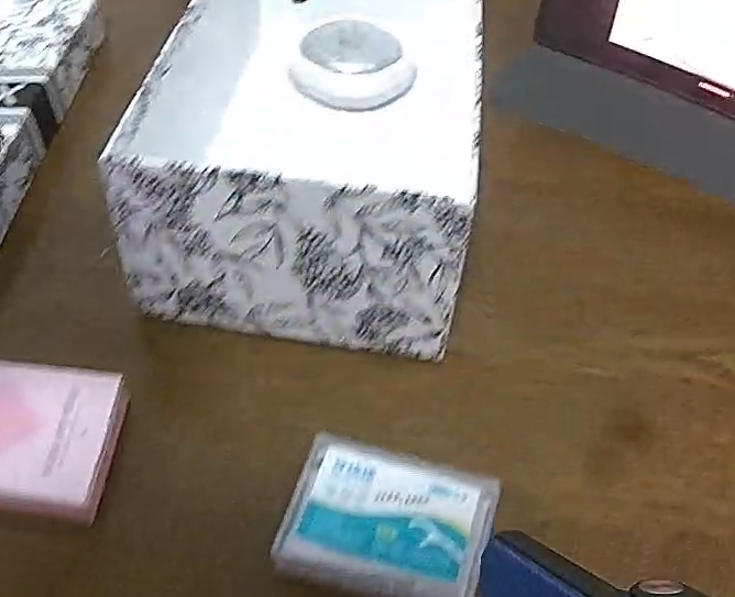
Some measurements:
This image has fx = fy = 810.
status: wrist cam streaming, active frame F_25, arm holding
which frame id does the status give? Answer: F_25
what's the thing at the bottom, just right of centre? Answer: clear plastic case with a teal and white label
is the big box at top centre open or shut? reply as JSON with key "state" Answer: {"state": "open"}
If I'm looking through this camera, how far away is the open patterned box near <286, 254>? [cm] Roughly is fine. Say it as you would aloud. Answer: Thirty-five centimetres.
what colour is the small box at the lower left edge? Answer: pink
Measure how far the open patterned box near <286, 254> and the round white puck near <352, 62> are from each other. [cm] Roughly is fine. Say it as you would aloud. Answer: Twenty centimetres.
